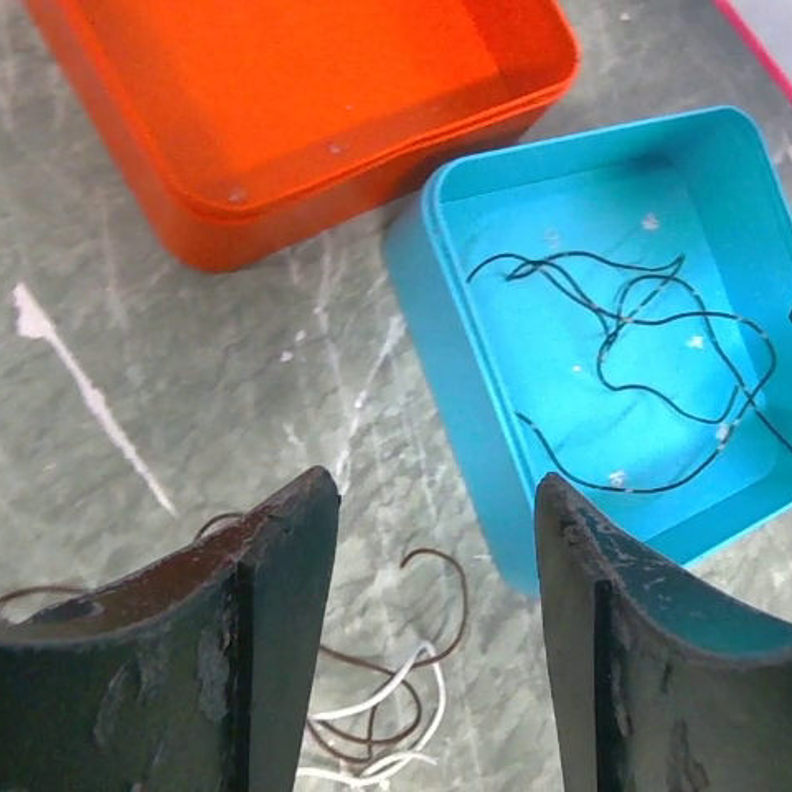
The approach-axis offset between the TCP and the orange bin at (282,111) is 206mm.
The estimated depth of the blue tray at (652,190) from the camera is 379mm.
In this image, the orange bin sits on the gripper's left.
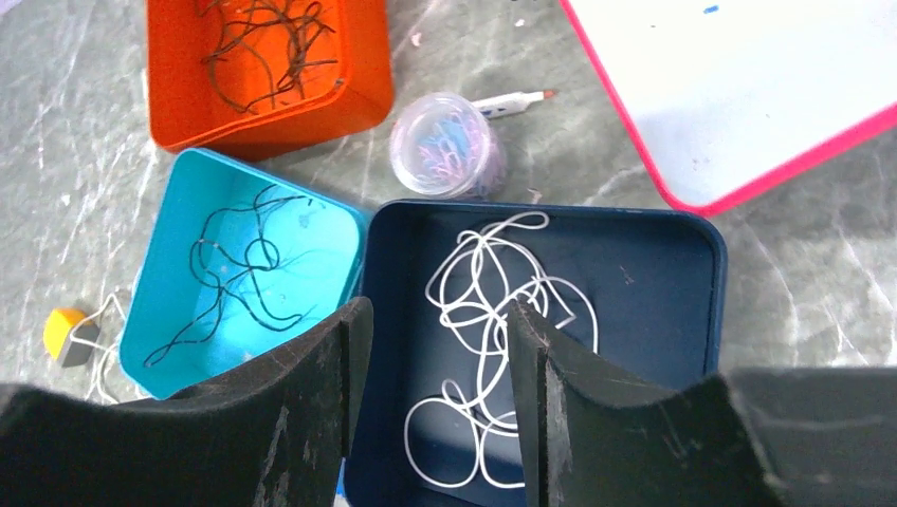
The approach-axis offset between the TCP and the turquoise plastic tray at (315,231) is 156mm.
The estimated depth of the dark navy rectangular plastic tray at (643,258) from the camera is 258mm.
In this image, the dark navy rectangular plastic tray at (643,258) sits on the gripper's right.
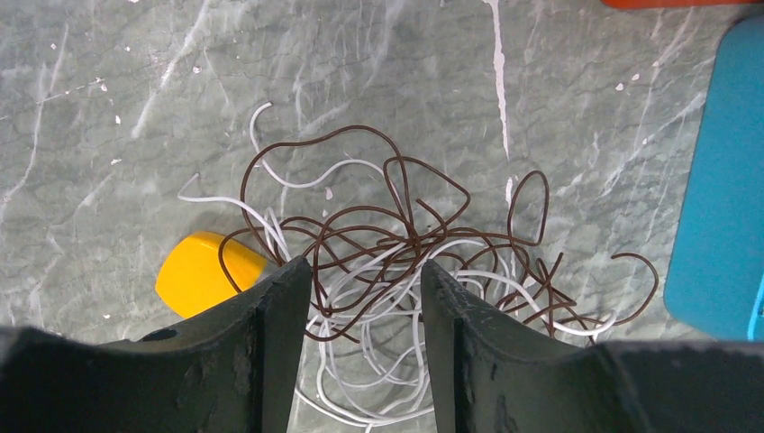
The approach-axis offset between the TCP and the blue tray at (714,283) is 27mm.
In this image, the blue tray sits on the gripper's right.
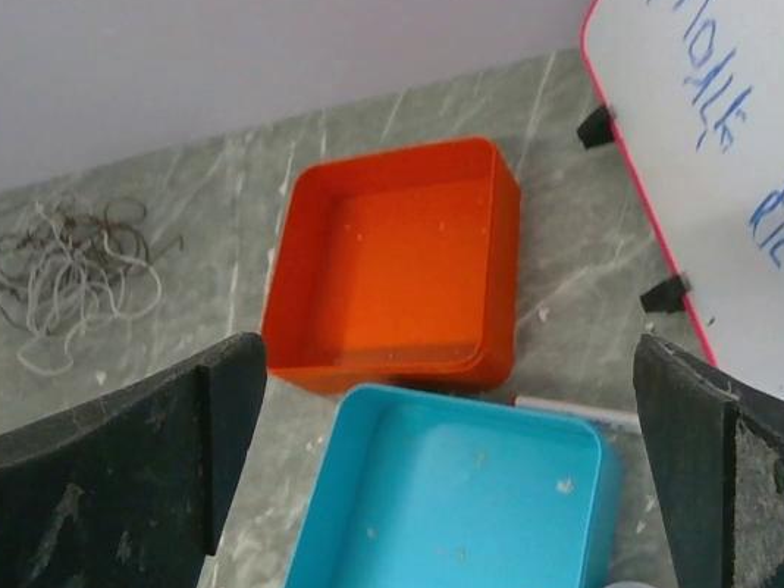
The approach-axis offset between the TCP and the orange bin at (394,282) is 249mm.
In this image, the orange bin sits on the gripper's left.
